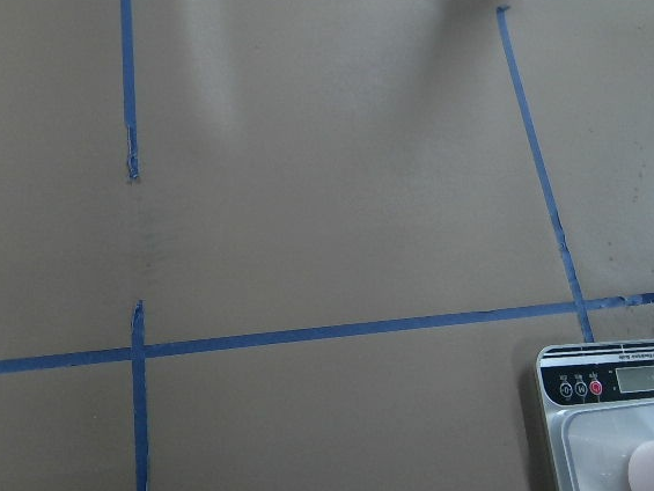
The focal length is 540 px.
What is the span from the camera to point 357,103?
0.53 meters

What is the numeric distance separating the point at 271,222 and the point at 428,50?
0.26 metres

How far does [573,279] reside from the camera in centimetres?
52.1

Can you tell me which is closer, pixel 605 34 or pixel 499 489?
pixel 499 489

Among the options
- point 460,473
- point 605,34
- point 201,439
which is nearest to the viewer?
point 201,439

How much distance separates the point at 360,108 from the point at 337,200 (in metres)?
0.10

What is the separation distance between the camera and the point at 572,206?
0.55 meters

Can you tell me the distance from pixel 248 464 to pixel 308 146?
282 mm

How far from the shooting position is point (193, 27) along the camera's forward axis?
523mm

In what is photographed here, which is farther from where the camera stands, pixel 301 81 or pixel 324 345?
pixel 301 81

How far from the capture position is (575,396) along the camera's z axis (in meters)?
0.46

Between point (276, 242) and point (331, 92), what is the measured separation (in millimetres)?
167

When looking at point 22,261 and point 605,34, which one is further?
point 605,34

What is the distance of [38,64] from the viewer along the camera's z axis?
0.48m

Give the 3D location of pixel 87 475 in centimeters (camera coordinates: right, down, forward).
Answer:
(-17.4, 16.7, 38.6)

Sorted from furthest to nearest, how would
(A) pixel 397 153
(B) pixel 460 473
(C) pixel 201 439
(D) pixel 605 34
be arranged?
(D) pixel 605 34
(A) pixel 397 153
(B) pixel 460 473
(C) pixel 201 439

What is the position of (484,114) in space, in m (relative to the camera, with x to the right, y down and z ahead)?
(0.163, -0.136, 0.561)

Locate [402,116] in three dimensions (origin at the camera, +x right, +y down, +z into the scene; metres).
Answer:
(0.075, -0.129, 0.540)

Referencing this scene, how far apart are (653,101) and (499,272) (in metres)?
0.30

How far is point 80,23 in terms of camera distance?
499mm

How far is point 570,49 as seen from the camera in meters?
0.61

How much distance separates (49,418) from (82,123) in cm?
24.7

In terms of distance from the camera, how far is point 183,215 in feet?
1.51
